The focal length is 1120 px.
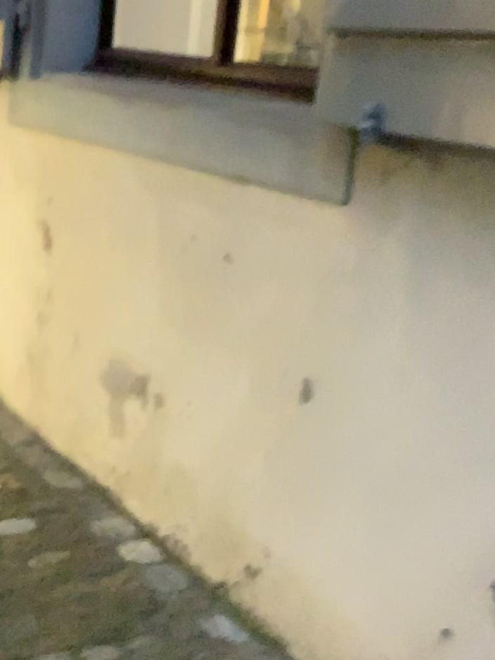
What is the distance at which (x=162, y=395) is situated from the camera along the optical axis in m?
2.60

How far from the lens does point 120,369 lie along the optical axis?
9.04 feet

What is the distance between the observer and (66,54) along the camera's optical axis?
308 cm

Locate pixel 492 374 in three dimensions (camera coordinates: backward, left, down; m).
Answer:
(-1.78, -0.39, 0.07)

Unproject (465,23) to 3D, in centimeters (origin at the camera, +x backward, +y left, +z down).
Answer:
(-162, -33, -46)

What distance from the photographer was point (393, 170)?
6.31 ft

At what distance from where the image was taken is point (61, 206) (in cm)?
295

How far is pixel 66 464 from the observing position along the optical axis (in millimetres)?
2951

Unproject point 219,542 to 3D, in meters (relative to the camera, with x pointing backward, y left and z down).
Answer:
(-2.45, 0.06, 0.45)

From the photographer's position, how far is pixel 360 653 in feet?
6.82

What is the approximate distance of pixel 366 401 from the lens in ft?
6.64

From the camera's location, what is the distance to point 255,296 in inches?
89.5
